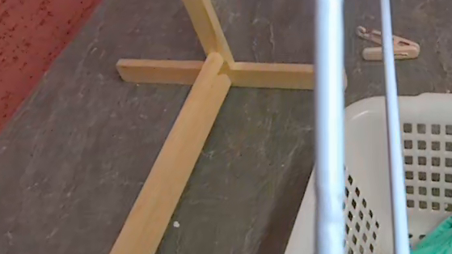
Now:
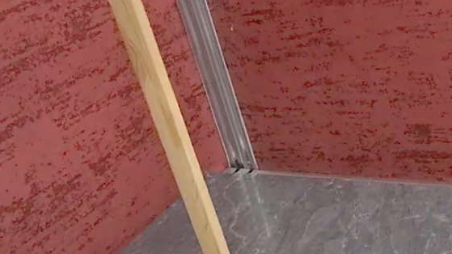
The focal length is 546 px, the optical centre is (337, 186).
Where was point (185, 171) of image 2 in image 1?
out of view
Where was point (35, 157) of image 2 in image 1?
out of view
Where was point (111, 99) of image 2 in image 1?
out of view
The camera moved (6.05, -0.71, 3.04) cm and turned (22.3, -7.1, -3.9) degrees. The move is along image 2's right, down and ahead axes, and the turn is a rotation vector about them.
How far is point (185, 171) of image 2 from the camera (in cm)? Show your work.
In image 1: out of view, so can't triangulate
Depth ≈ 50.1 cm
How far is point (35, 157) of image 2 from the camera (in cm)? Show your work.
In image 1: out of view, so can't triangulate
Depth ≈ 64.9 cm
